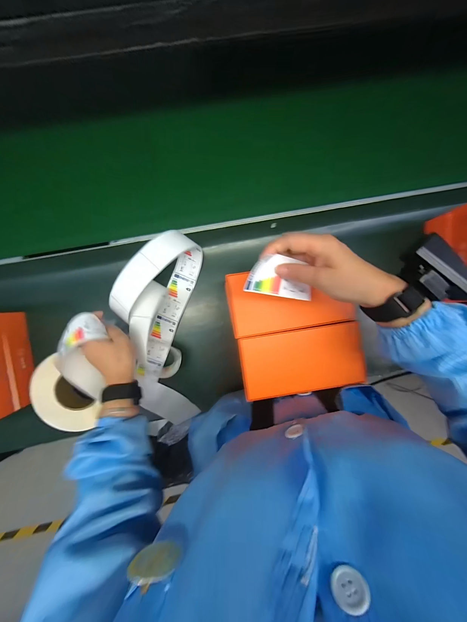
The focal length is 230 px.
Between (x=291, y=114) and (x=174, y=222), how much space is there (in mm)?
612

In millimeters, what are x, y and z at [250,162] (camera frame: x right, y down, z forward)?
(70, -617, 963)

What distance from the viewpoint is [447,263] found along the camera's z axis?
215 millimetres

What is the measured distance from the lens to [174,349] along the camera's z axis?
50.9 cm

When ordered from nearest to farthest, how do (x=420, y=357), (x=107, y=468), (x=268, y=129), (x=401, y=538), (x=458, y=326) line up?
(x=401, y=538)
(x=458, y=326)
(x=420, y=357)
(x=107, y=468)
(x=268, y=129)

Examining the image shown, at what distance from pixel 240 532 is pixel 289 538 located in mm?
42

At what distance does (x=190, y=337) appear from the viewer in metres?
0.526

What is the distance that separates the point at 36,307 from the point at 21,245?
29.7 cm

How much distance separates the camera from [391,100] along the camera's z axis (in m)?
0.714

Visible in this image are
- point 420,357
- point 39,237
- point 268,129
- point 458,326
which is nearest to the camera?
point 458,326

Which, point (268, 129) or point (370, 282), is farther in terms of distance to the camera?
point (268, 129)

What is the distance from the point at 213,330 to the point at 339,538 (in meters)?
0.418

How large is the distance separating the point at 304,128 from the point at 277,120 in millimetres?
109

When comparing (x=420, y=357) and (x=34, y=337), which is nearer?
(x=420, y=357)

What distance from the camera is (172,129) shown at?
35.13 inches

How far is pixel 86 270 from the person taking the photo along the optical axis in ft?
1.782

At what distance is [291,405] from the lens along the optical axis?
1.090 feet

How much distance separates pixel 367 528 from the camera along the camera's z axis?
0.502 ft

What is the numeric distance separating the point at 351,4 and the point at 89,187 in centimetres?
96.9

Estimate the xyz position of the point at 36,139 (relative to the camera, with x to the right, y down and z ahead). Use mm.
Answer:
(-546, -477, 646)

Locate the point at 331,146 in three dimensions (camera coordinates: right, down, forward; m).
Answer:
(0.359, -0.604, 0.855)

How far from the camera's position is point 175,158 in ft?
3.036
